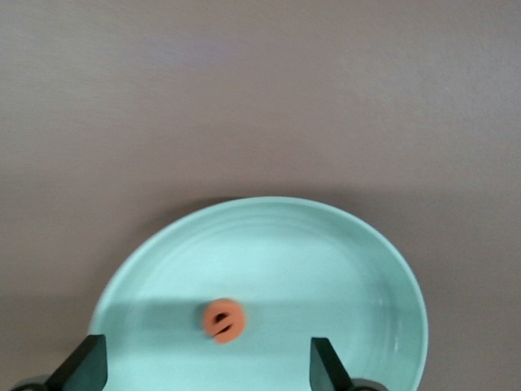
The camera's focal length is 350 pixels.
How much more must the gripper move forward for its fingers to be level with the green plate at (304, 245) in centimeters? Round it.
5
In image terms, is the green plate left of the end effector? Return a boolean.
false
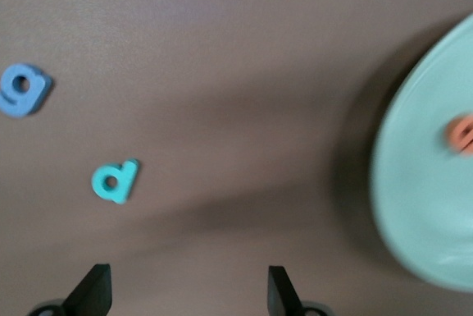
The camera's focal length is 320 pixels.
How much more must the gripper move forward for its fingers to be level with the plate at (428, 210) in centimeters? Round it.
6
In image terms, is the plate at (428, 210) left of the end effector? Return a boolean.
false
